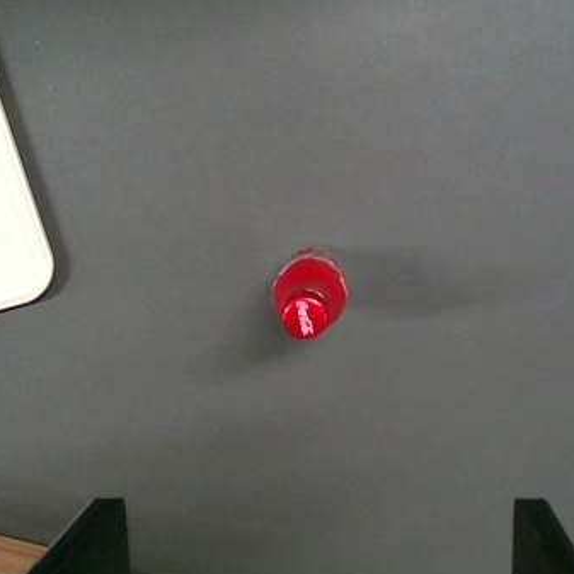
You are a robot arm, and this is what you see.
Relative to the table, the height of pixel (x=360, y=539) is 0 millimetres.
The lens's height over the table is 573 millimetres.
